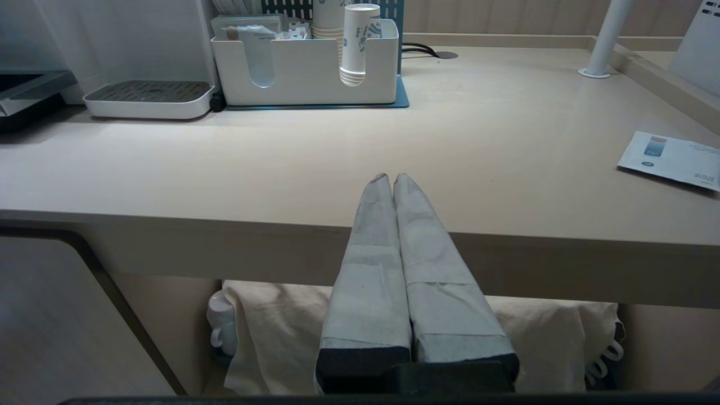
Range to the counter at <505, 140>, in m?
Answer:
0.504 m, roughly.
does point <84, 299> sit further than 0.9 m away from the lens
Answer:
no
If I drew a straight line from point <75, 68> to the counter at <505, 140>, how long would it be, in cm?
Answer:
Around 67.2 cm.
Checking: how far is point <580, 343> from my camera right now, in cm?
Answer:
62.7 cm.
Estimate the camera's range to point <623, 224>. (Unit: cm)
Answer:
36.2 cm from the camera.
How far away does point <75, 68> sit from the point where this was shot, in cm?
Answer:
57.6 cm.
